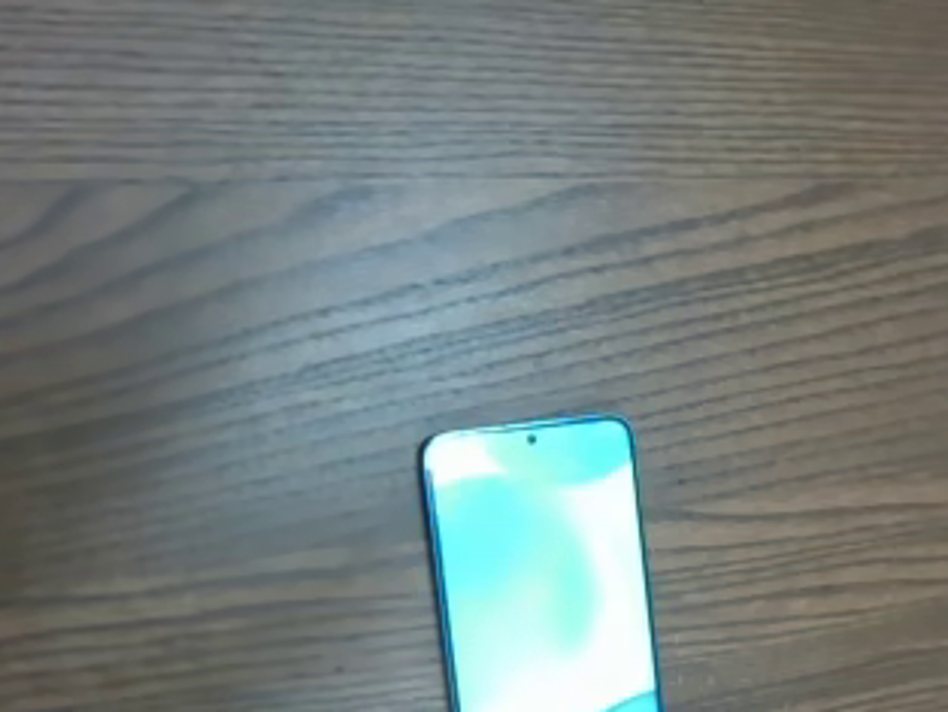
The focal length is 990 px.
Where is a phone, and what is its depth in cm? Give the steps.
Location: (543, 649)
Edge pixels: (445, 661), (652, 635)
Apparent size = √((652 - 445)² + (661 - 635)²) = 209 px
True size ≈ 7.4 cm
Depth = focal length · true size / apparent size = 990 · 7.4 / 209 = 35.1 cm
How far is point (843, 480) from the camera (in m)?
0.393
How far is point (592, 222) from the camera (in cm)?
35.2
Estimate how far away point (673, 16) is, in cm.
36.2
